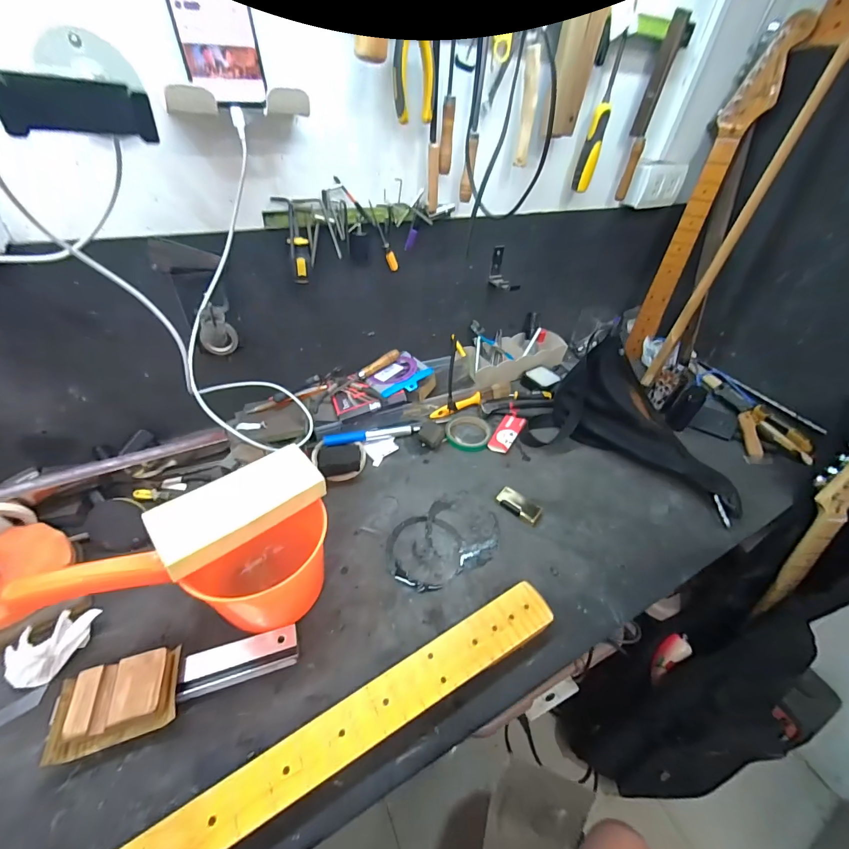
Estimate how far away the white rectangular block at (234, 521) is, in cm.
41.6
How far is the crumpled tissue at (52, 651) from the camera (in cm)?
41.5
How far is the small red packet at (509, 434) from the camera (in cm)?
73.6
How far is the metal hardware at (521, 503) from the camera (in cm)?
61.0
